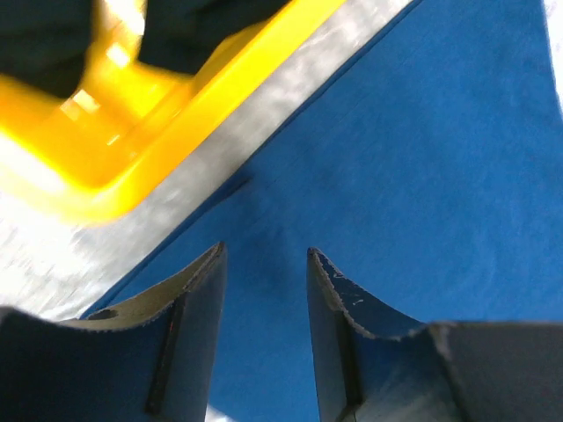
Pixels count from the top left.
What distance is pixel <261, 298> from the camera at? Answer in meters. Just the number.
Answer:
0.220
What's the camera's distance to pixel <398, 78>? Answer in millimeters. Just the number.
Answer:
198
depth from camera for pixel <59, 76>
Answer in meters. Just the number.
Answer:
0.129
